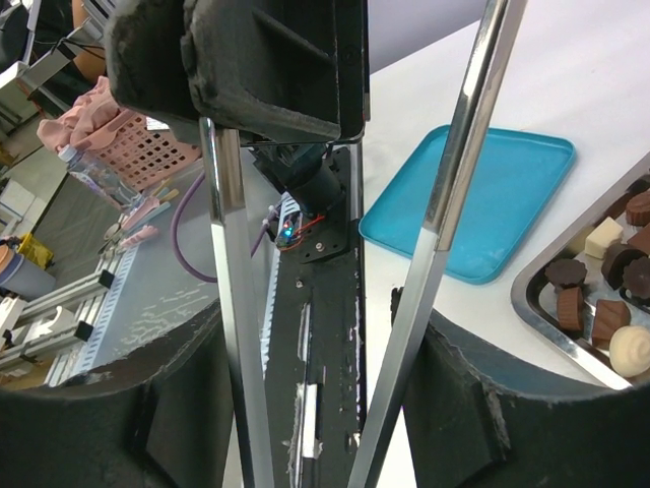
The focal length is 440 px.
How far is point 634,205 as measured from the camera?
0.366m

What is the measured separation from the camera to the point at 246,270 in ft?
0.334

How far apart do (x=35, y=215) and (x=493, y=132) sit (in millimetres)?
4644

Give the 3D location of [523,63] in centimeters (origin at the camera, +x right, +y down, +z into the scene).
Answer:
(25.6, -23.2, 56.5)

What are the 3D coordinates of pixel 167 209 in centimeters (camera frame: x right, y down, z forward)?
(-30.7, -6.6, 84.8)

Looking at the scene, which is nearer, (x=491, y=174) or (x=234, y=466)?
(x=234, y=466)

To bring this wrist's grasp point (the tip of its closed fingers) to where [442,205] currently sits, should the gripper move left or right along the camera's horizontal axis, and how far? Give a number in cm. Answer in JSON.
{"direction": "right", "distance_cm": 2.6}

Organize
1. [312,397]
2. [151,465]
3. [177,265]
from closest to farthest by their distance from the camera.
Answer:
[151,465]
[312,397]
[177,265]

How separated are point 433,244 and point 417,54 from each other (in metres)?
0.709

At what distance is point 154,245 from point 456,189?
791mm

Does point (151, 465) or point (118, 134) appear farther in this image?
point (118, 134)

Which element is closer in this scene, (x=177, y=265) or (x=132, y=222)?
(x=177, y=265)

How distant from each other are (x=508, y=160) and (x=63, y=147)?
0.828m

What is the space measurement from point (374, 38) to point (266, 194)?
326 millimetres

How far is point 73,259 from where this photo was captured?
3.047m

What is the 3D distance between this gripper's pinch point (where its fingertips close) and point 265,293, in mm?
423

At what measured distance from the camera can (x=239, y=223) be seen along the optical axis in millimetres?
100

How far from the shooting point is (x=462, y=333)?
101 mm

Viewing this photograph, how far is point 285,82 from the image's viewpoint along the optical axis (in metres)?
0.127

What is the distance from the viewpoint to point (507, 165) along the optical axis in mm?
478

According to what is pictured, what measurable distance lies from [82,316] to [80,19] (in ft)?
1.694

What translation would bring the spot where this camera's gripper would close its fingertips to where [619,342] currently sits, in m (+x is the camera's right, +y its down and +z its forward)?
(0.209, 0.051, 0.157)

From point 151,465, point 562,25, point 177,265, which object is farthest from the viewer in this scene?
point 177,265

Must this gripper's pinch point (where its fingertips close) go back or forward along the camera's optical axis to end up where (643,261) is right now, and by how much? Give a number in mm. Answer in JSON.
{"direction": "forward", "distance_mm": 177}

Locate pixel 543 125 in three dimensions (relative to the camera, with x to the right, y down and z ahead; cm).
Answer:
(24.3, -13.1, 48.7)

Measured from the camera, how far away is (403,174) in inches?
22.02

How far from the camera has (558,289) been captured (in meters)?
0.370
